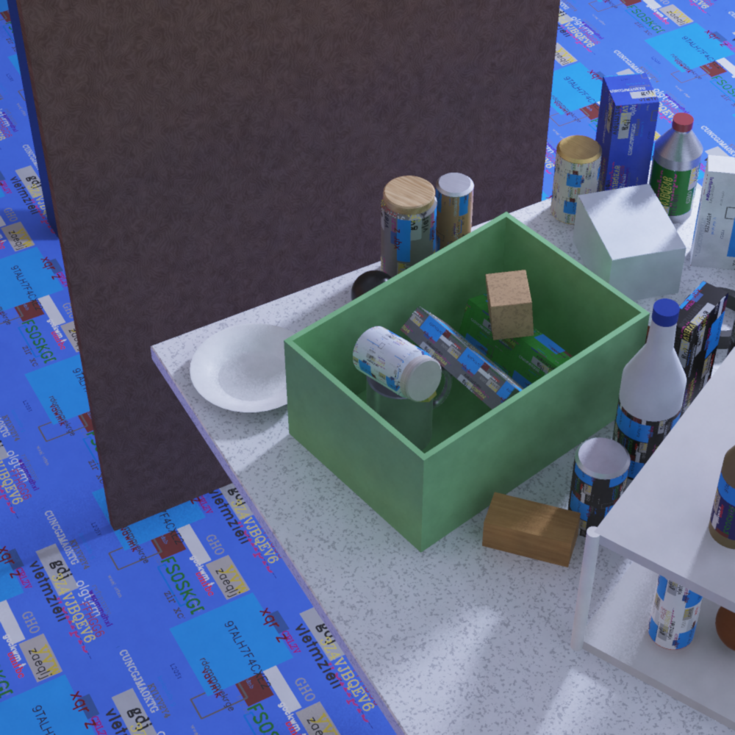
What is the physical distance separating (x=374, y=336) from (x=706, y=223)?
57.8 cm

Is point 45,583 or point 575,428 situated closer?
point 575,428

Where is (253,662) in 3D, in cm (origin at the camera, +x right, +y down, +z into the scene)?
(-19.3, 50.1, 278.4)

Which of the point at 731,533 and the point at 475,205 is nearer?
the point at 731,533

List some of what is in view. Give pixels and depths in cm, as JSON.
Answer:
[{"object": "box", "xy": [460, 358], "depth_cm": 205.7}]

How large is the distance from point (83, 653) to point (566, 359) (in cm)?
112.9

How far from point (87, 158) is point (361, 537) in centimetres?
76.3

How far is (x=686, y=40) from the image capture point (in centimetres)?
408.3

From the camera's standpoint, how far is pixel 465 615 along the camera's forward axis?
1.941m

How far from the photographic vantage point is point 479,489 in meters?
2.017

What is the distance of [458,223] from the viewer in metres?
2.316

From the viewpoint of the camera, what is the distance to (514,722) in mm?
1838

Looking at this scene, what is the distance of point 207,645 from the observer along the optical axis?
2.809 metres

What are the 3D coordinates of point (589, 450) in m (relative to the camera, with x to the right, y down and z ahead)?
(0.266, 0.099, 1.962)

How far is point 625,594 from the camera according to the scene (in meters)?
1.944

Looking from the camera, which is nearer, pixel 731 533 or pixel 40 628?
pixel 731 533

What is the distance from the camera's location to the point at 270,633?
282.7cm

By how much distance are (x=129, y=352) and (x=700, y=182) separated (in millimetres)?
1552
